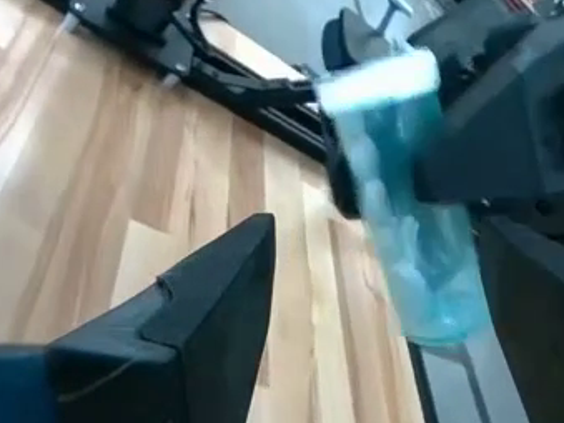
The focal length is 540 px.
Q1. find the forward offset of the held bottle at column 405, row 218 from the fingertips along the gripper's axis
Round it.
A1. It's 1 centimetre.

